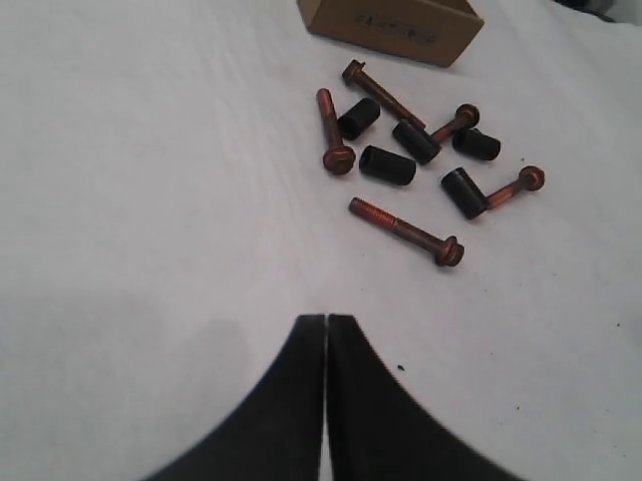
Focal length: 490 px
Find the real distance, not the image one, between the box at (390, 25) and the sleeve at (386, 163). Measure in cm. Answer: roughly 14 centimeters
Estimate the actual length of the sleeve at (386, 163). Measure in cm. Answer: roughly 4 centimeters
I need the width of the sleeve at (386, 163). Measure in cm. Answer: roughly 2 centimeters
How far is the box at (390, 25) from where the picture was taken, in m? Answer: roughly 0.39 meters
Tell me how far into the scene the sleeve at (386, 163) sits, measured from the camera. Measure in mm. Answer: roughly 318 millimeters
